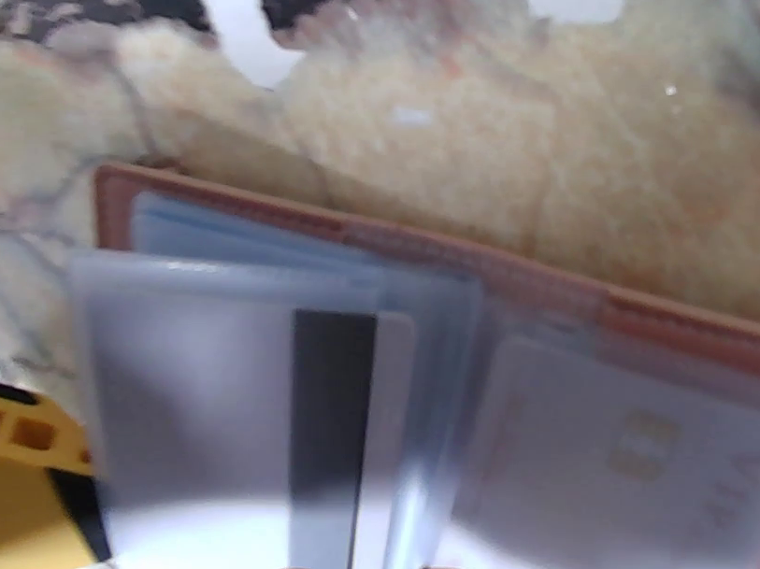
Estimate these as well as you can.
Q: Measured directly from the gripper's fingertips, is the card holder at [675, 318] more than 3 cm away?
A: Yes.
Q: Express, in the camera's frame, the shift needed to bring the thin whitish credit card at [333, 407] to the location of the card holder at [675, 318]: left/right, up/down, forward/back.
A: Right by 5.0 cm / up by 1.6 cm / back by 1.7 cm.
